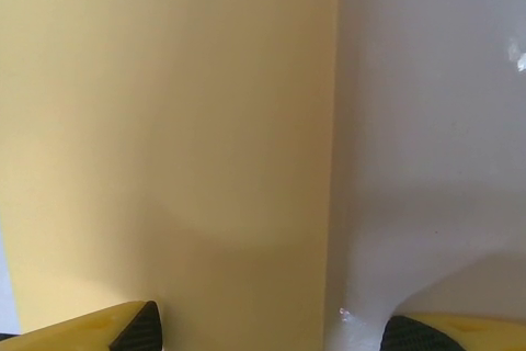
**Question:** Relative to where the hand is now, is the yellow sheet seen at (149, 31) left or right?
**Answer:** Left.

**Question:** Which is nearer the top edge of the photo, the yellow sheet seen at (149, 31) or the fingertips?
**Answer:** The yellow sheet seen at (149, 31).

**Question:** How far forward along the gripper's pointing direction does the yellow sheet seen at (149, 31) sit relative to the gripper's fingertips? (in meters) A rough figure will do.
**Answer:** 0.01 meters.

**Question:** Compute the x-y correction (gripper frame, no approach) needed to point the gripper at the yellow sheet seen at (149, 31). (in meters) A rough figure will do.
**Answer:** 0.02 meters to the left; 0.06 meters up.

